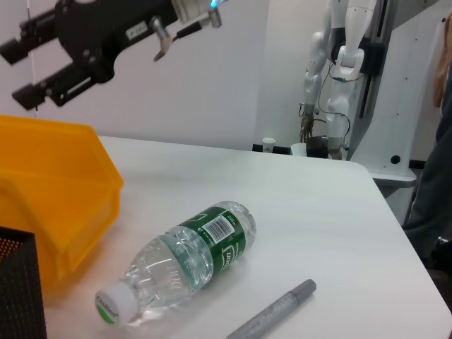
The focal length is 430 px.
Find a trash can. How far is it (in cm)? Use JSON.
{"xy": [57, 205], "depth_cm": 47.5}
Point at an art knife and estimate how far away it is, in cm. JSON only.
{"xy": [275, 311], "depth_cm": 36.7}
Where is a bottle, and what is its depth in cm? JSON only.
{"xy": [184, 258], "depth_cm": 36.2}
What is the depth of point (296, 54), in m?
2.45
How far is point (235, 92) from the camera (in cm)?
76.3
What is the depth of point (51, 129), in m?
0.45
